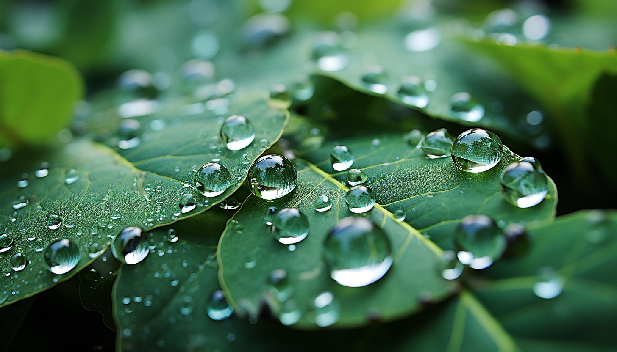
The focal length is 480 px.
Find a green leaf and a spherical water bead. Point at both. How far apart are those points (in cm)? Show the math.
Green leaf: pixel (432, 187), depth ≈ 4.2 cm
Spherical water bead: pixel (357, 252), depth ≈ 3.5 cm
Difference across the image ≈ 0.9 cm
Depth difference = 4.2 − 3.5 = 0.7 cm
Total distance = √(difference across the image² + depth difference²) = √(0.9² + 0.7²) = 1.1 cm
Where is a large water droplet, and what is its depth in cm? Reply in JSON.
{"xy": [477, 150], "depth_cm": 4.1}
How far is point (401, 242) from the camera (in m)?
0.038
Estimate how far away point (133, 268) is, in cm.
4.0
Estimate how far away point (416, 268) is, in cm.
3.5
